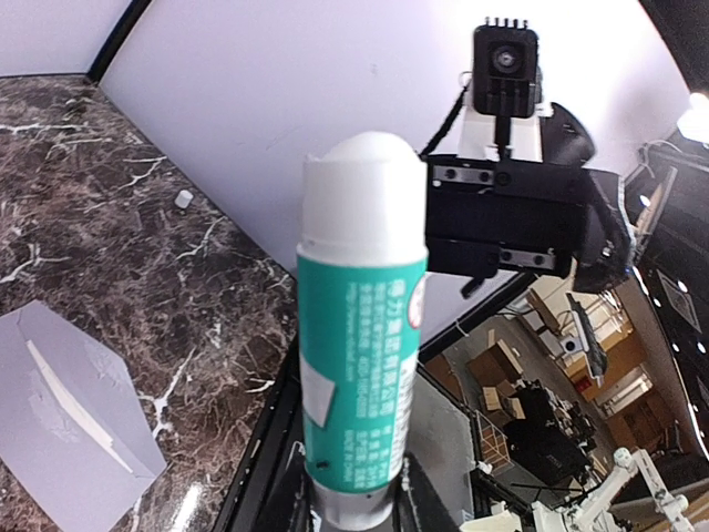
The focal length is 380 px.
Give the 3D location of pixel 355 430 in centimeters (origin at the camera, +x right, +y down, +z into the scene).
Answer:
(0.2, 3.2, 7.1)

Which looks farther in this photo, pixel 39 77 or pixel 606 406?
pixel 606 406

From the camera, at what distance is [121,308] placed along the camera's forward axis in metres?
0.398

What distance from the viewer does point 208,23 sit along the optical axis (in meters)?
0.634

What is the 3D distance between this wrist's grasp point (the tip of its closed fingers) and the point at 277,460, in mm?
391

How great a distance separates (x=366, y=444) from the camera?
0.072 metres

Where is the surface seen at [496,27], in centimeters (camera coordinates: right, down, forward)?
(7.8, -12.3, 15.7)

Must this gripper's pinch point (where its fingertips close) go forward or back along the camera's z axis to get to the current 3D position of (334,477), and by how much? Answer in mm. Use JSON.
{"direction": "back", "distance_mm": 17}

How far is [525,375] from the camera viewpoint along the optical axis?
11.506ft

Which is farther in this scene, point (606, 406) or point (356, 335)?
point (606, 406)

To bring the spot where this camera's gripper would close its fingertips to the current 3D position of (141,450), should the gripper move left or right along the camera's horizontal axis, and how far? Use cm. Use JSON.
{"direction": "left", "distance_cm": 20.0}

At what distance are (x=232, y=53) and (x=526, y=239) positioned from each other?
69.6cm

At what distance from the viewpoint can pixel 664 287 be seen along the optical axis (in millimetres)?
3983

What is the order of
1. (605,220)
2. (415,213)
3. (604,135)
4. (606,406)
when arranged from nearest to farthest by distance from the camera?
(415,213)
(605,220)
(604,135)
(606,406)

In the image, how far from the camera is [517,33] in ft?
0.510

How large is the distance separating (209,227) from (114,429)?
0.416m

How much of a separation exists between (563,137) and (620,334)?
6273 millimetres

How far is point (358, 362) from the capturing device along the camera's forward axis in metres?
0.066

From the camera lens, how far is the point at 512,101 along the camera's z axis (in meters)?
0.179

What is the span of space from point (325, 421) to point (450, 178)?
17.1 centimetres

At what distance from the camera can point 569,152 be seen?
240 mm

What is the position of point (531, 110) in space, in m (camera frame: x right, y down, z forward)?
(0.101, -0.086, 0.178)

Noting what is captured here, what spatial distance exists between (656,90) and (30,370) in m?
1.086

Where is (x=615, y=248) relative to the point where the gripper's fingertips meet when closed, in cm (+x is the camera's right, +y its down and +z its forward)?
(10.5, -6.1, 3.2)

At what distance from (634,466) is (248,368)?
87.5 cm

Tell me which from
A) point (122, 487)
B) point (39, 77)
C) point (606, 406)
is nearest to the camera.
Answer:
point (122, 487)
